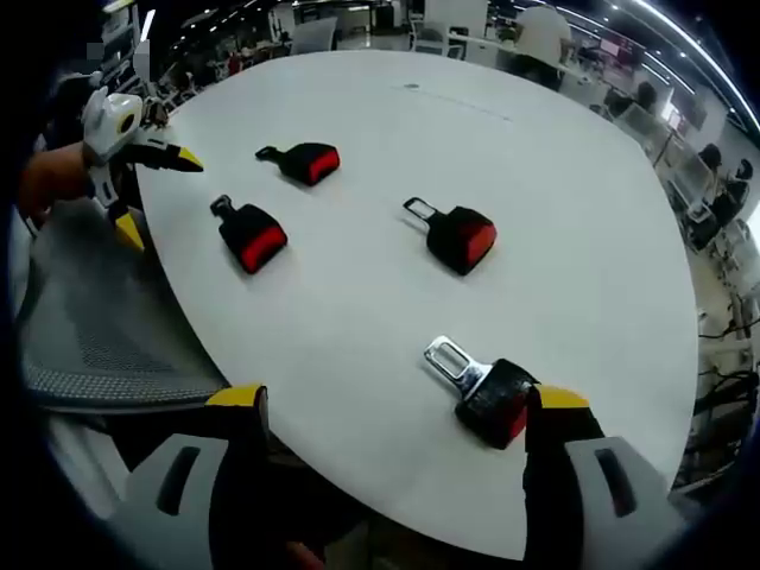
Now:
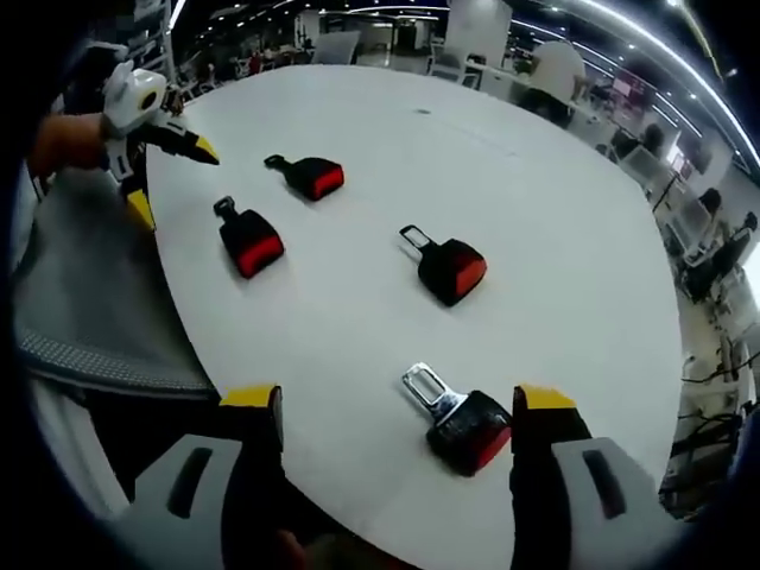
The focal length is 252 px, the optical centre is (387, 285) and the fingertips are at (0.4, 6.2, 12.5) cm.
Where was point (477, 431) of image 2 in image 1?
[507, 401]
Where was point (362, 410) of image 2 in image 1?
[386, 391]
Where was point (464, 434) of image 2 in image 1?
[493, 405]
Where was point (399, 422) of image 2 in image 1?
[424, 399]
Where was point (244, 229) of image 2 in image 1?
[243, 225]
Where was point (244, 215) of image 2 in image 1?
[242, 210]
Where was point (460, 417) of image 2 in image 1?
[487, 388]
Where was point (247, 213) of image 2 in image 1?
[245, 207]
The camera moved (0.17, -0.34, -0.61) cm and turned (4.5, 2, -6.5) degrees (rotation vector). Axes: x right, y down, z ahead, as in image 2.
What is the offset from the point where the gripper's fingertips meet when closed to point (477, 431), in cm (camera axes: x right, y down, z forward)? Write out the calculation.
Same point in image 1: (507, 401)
Lens distortion: too large to triangulate
Estimated depth: about 13.5 cm
Right of the camera: about 5.8 cm
Down from the camera: about 9.4 cm
From the fingertips = (right, down, depth) - fingertips = (5.8, 9.4, 13.5) - (0.4, 6.2, 12.5) = (5.4, 3.2, 1.0) cm
Would closing now pinch that exact spot? no
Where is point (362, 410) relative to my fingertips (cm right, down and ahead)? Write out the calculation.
Same point in image 1: (386, 391)
Lens distortion: small
Corrected for the turn = (386, 391) rotated by (-4.5, -2, 6.5) degrees = (363, 414)
Shift in y = 414 - 410 = 4 px, too small to triangulate
Estimated depth: about 15.9 cm
Right of the camera: about -1.7 cm
Down from the camera: about 8.6 cm
From the fingertips = (right, down, depth) - fingertips = (-1.7, 8.6, 15.9) - (0.4, 6.2, 12.5) = (-2.1, 2.4, 3.4) cm
Would closing now pinch that exact spot? no
